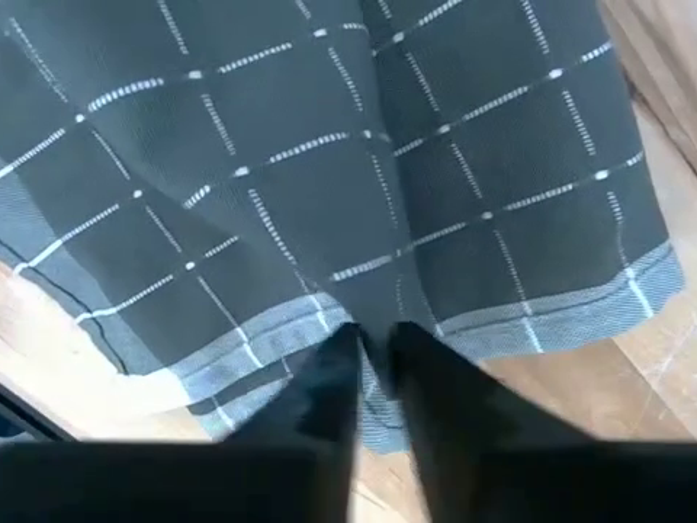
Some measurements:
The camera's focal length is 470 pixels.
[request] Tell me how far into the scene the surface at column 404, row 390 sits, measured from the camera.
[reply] 3.8in.
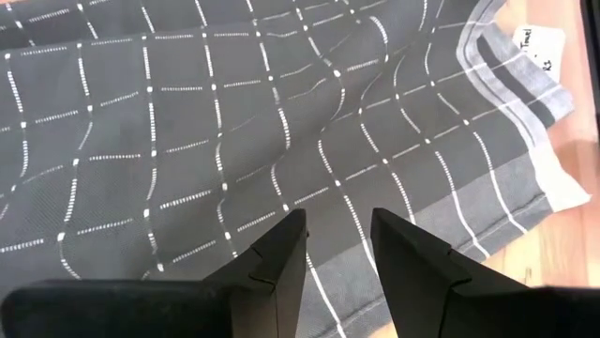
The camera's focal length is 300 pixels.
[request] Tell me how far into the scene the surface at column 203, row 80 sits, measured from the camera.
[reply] 7.4in.
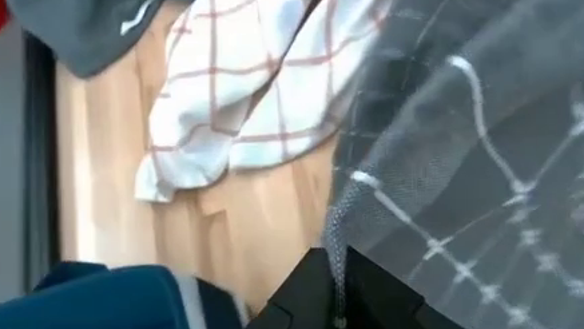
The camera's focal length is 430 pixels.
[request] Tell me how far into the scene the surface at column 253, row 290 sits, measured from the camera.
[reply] 14.9in.
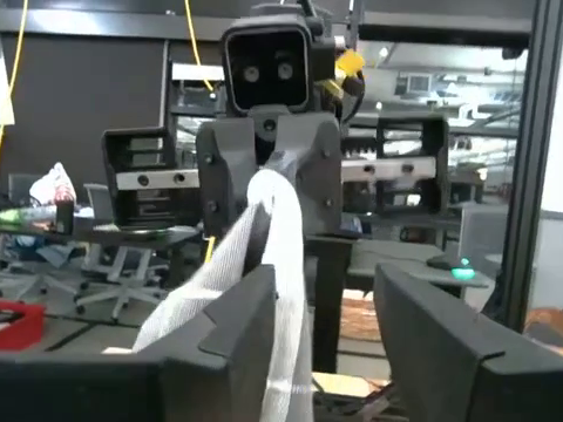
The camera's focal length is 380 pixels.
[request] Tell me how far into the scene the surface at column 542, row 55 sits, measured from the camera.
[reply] 21.2in.
